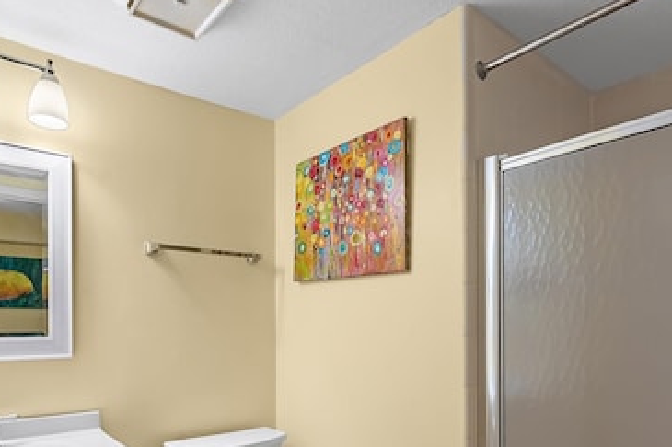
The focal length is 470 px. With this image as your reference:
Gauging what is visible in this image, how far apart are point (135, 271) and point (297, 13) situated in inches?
43.5

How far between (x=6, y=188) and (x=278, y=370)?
133 centimetres

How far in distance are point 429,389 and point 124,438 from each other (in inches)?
45.9

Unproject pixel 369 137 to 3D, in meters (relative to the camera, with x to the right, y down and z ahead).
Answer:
(0.11, -0.31, 1.85)

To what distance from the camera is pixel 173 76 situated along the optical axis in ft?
6.39

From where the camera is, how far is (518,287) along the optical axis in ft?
4.40

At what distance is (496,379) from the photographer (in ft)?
4.43

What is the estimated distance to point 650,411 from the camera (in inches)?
41.4

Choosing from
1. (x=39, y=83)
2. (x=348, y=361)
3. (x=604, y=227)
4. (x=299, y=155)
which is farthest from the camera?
(x=299, y=155)

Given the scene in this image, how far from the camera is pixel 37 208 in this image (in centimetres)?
163

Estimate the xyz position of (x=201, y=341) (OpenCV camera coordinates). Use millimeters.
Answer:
(-584, 514, 1950)

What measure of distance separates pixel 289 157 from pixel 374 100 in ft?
1.82

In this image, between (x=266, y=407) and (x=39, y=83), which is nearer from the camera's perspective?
(x=39, y=83)

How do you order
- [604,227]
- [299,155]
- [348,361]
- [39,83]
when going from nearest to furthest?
1. [604,227]
2. [39,83]
3. [348,361]
4. [299,155]

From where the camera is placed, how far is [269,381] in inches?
84.4

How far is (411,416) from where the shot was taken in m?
1.58

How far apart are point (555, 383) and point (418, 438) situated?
0.53 metres

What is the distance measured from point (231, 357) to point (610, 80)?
1.98m

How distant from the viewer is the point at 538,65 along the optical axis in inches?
74.5

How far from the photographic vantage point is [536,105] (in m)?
1.88

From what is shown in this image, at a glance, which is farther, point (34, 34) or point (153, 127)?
point (153, 127)

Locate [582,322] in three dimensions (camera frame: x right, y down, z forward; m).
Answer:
(0.61, 0.26, 1.20)

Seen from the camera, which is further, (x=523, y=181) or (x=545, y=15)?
(x=545, y=15)
